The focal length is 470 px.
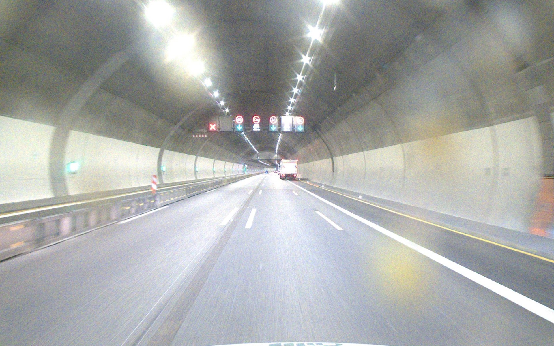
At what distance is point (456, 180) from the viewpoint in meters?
17.9

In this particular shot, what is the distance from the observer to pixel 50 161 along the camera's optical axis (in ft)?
67.2

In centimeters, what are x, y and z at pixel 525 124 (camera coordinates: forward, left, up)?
(1291, -677, 122)

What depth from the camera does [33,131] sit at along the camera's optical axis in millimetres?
18606

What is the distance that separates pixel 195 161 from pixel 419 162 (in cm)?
4248

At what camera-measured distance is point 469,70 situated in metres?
14.4

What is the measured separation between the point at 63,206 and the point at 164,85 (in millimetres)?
13119

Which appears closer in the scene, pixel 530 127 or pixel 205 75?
pixel 530 127

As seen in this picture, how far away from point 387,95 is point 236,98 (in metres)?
23.1

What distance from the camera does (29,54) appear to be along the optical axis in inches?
615

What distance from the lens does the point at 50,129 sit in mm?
19942

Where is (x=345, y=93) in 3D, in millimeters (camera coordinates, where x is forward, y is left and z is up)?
(28630, -3916, 4515)

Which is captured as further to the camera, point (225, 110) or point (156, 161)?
point (225, 110)

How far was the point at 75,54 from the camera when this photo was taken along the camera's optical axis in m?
17.9

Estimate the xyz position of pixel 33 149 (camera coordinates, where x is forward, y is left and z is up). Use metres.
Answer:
(18.96, 10.08, 0.80)

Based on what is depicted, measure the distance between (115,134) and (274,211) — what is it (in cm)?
1442

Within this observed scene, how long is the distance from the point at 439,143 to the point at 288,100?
954 inches

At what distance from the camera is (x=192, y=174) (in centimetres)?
5851

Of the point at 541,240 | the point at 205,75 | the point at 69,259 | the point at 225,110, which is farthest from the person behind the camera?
the point at 225,110

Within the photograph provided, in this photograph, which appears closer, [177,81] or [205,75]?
[177,81]

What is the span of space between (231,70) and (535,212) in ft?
77.0

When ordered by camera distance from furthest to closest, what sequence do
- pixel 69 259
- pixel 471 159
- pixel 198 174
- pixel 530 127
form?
1. pixel 198 174
2. pixel 471 159
3. pixel 530 127
4. pixel 69 259

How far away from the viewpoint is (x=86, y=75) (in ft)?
65.5
